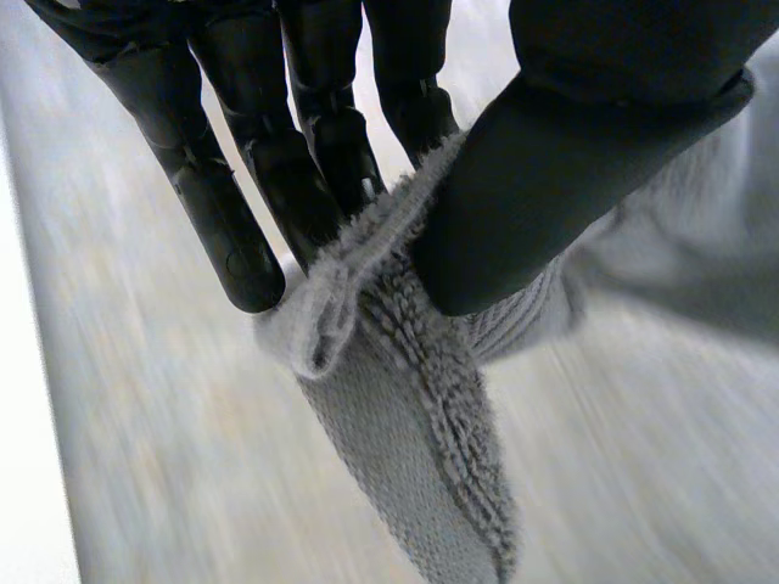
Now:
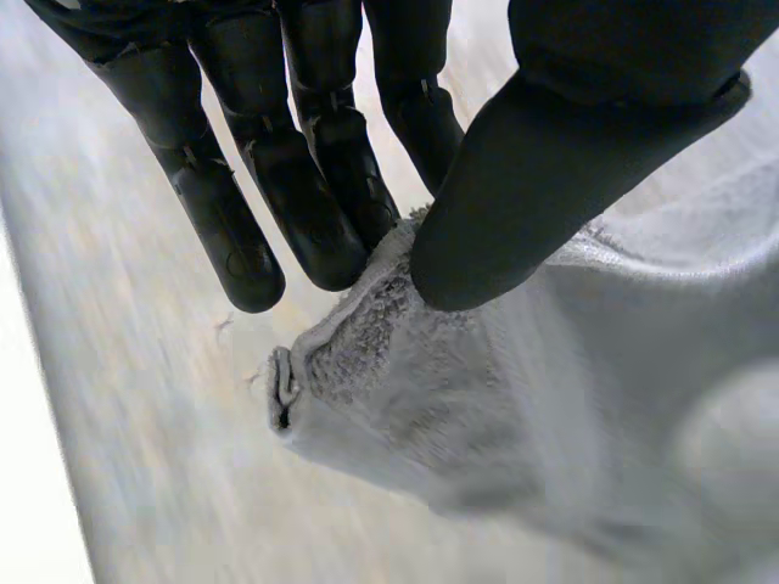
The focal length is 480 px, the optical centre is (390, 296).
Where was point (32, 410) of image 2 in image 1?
[37, 443]
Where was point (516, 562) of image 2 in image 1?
out of view
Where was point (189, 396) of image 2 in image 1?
[193, 433]
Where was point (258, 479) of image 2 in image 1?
[258, 521]
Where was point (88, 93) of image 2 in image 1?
[112, 136]
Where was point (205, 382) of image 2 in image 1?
[209, 420]
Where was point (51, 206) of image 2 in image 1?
[70, 242]
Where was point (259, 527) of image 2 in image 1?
[257, 570]
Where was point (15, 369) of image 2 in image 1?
[24, 401]
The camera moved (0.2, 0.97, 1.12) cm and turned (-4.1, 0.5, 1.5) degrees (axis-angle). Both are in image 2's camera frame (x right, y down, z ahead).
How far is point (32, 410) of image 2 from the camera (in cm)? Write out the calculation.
In image 1: (37, 443)
Lens distortion: small
With the camera's turn undone = (37, 443) rotated by (4.1, -0.5, -1.5) degrees = (41, 416)
Parallax in x = 41 - 32 = 9 px, too small to triangulate
Estimated depth ≈ 48.8 cm
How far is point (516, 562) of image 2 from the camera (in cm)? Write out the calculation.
In image 1: out of view, so can't triangulate
Estimated depth ≈ 49.3 cm
